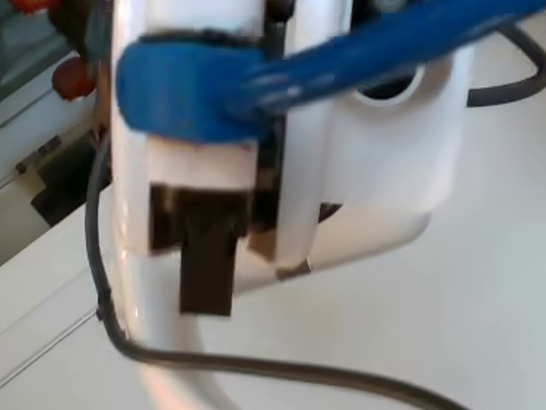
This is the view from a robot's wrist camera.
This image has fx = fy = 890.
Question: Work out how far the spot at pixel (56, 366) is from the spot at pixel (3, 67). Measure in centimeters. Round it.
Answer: 352 centimeters or so.

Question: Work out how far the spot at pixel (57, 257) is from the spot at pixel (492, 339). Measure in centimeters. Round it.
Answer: 70 centimeters or so.

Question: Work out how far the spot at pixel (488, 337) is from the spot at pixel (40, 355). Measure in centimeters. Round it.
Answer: 70 centimeters or so.

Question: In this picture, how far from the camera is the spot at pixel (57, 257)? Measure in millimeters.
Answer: Somewhere near 1328 millimeters.

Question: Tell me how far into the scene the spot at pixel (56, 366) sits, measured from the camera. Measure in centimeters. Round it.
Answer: I'd estimate 127 centimeters.

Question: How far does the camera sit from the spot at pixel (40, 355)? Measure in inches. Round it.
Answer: Approximately 50 inches.

